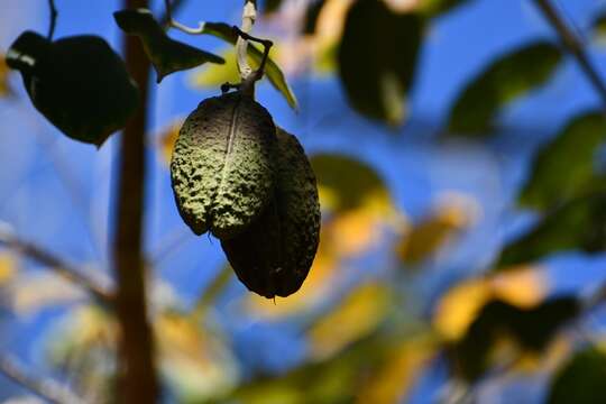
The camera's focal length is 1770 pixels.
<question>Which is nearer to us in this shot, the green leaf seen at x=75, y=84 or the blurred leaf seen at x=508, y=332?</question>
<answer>green leaf</answer>
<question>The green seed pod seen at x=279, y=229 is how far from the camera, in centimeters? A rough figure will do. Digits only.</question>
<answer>64</answer>
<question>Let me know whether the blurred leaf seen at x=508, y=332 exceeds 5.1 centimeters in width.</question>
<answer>Nope</answer>
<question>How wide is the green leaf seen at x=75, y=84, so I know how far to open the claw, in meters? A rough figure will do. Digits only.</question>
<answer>0.04</answer>
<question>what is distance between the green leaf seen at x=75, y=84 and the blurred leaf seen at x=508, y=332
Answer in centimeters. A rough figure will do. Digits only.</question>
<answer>42</answer>
